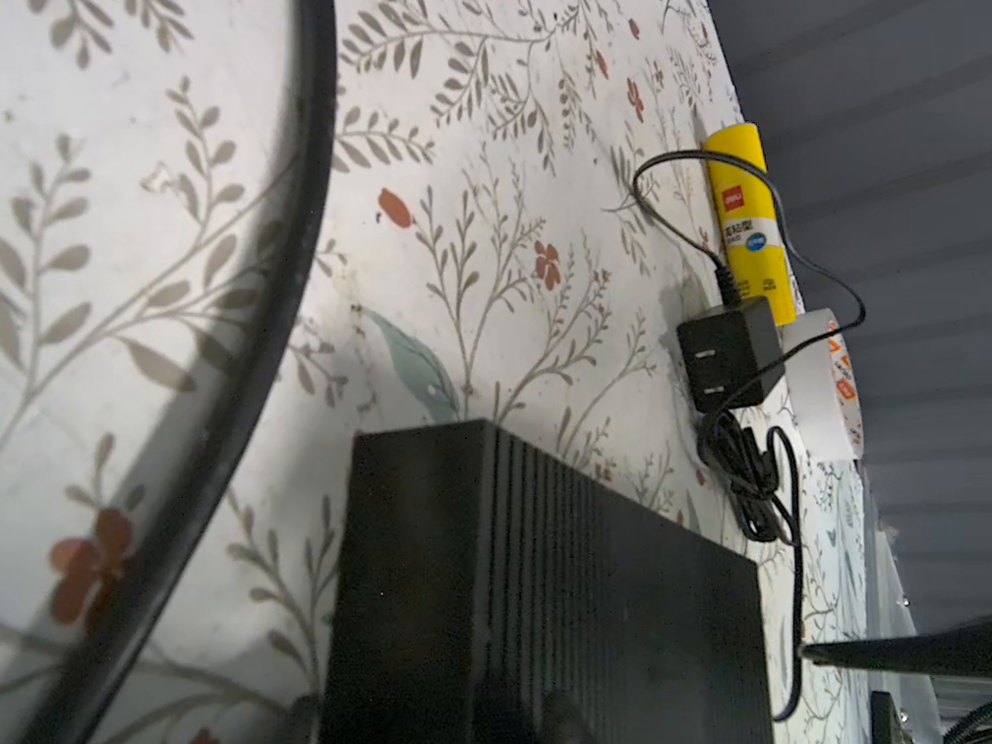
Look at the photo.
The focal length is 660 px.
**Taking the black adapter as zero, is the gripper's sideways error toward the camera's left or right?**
Left.

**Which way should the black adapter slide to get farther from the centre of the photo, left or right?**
Right.

